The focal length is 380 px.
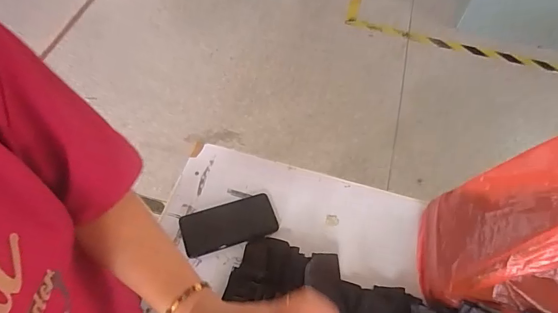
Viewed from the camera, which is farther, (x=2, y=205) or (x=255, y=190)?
(x=255, y=190)

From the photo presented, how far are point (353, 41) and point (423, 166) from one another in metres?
0.819

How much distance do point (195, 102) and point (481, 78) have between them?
1.531 m

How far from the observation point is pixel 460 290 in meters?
0.540

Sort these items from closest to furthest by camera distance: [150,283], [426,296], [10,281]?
[10,281], [150,283], [426,296]

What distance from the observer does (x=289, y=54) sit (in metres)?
2.115

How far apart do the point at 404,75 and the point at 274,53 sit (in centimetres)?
70.7

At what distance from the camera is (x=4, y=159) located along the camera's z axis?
0.244 m

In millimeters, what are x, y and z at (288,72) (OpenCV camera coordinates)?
(50, -440, 2008)

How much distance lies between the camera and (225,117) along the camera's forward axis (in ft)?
5.927

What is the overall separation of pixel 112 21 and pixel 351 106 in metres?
1.342

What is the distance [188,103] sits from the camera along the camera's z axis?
5.978 ft

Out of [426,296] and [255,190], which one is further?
[255,190]

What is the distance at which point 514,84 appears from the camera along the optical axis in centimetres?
202.6

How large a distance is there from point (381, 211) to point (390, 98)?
1350 millimetres

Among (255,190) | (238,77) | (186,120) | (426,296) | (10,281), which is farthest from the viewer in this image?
(238,77)

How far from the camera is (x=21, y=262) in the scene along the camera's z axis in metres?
0.254

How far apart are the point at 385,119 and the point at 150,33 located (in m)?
1.317

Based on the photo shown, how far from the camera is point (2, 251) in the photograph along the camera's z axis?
239mm

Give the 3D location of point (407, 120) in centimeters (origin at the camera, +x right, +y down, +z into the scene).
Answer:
(63.6, -18.0, 190.3)

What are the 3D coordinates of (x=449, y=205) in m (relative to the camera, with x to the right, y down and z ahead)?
(0.276, 0.080, 0.624)

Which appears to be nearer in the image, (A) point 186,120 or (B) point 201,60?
(A) point 186,120

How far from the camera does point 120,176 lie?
374mm
